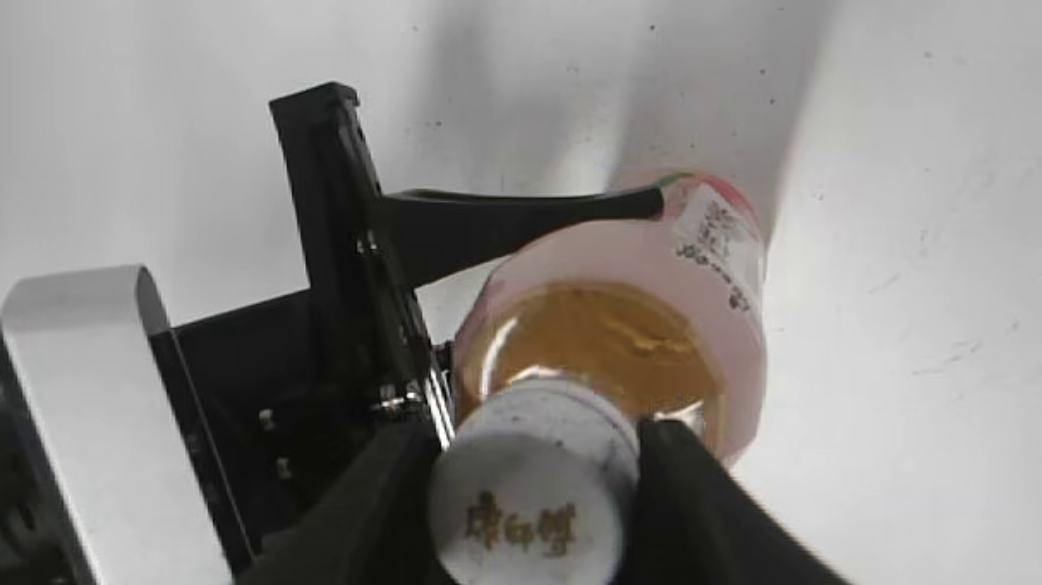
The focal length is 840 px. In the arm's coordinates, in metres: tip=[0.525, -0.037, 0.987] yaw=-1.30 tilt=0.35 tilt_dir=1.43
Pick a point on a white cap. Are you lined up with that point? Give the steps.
White cap: at (531, 520)
Where the gripper would land: (535, 485)
Offset right in the image ≈ 0.004 m
Offset up in the image ≈ 0.003 m
Image right, in the arm's axes = (cos(yaw), sin(yaw)) = (cos(-1.30), sin(-1.30)) = (0.267, -0.964)
Image up, in the arm's axes = (-sin(yaw), cos(yaw)) = (0.964, 0.267)
Move = offset right · image right + offset up · image up = 0.004 · (0.267, -0.964) + 0.003 · (0.964, 0.267) = (0.004, -0.003) m
Goal = tip + move = (0.525, -0.037) + (0.004, -0.003) = (0.529, -0.040) m
Length of the move = √(0.004² + (-0.003)²) = 0.005 m
Lined up (within 0.02 m)? 0.005 < 0.02, so yes
